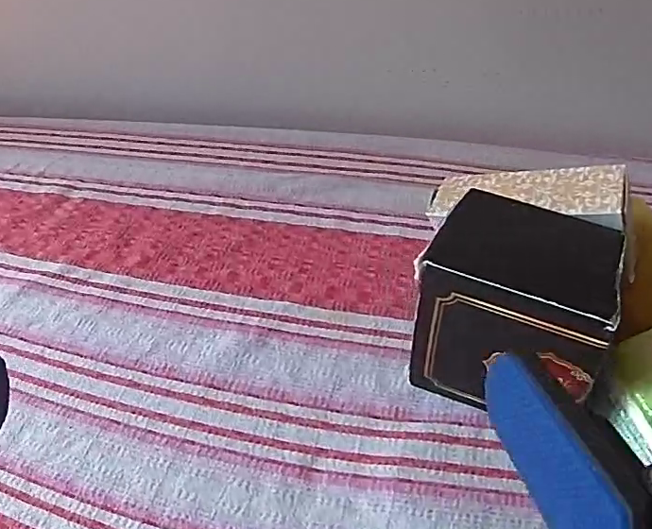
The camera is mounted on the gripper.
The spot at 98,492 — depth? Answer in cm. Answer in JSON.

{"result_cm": 17.9}

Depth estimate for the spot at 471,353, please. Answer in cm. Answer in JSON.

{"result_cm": 18.3}

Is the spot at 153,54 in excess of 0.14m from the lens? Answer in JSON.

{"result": true}

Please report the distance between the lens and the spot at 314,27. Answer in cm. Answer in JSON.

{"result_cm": 33.3}

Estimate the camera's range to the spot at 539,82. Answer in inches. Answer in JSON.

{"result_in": 13.0}

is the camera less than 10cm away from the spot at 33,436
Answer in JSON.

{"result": false}

